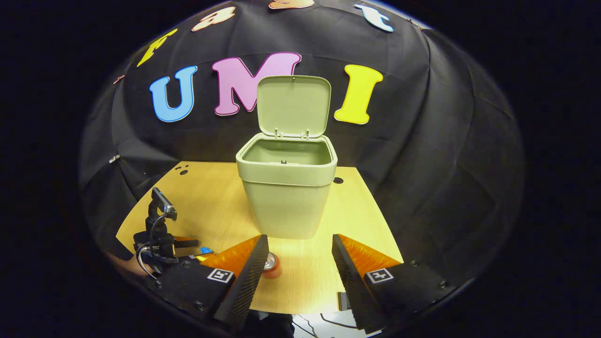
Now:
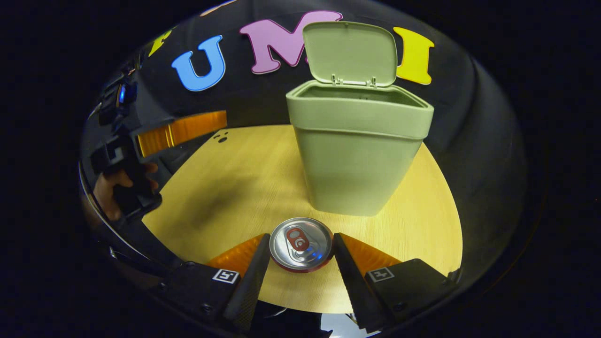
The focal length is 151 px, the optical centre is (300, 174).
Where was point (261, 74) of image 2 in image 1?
[222, 116]
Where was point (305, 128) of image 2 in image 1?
[247, 180]
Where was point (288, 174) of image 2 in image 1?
[241, 207]
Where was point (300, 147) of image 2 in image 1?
[246, 191]
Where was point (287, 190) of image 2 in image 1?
[240, 221]
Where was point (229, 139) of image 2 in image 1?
[189, 172]
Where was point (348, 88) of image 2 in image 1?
[286, 140]
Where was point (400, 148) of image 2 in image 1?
[313, 192]
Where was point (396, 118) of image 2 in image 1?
[306, 175]
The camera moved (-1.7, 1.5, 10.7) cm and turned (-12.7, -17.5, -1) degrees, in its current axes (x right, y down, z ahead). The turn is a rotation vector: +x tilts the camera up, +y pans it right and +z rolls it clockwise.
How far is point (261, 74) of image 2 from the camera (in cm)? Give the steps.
In image 1: (222, 116)
Lens distortion: too large to triangulate
Estimated depth ≈ 42.4 cm
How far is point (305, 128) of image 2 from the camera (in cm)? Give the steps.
In image 1: (247, 180)
Lens distortion: too large to triangulate
Estimated depth ≈ 17.9 cm
